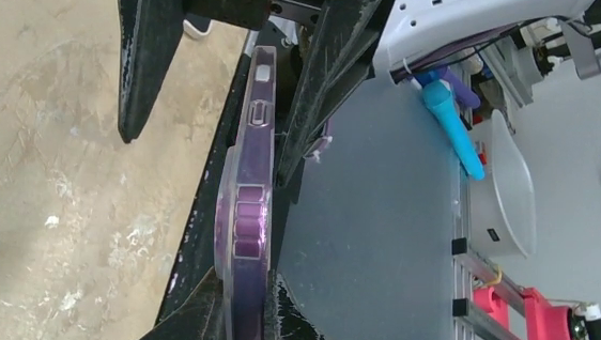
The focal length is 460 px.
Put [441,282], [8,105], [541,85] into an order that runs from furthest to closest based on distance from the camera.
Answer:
[541,85] > [441,282] > [8,105]

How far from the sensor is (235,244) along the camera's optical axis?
0.344 ft

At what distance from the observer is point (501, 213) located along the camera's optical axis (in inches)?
40.37

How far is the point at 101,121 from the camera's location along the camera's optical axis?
38.0 cm

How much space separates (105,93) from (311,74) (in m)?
0.279

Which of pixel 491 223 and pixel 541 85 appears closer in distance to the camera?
pixel 491 223

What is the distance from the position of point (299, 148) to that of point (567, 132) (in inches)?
116.44

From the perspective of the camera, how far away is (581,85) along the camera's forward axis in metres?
2.822

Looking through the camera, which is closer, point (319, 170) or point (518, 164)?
point (319, 170)

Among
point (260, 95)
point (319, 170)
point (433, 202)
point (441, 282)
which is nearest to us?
point (260, 95)

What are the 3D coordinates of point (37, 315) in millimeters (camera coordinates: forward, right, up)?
(297, -180, -100)

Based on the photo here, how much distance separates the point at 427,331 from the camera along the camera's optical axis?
0.675 m

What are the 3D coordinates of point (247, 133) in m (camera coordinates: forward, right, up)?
(0.135, -0.016, 0.011)

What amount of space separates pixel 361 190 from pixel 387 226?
2.79 inches

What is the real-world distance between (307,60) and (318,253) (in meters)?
0.386

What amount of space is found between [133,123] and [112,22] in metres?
0.282

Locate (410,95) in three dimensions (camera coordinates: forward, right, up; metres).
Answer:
(0.869, 0.200, 0.135)

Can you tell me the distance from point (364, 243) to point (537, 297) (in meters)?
0.550

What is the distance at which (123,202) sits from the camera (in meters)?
0.373

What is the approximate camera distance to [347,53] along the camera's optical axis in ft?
0.581

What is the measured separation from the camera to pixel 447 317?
0.739 metres

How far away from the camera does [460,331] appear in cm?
75.1

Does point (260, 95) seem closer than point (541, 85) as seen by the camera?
Yes
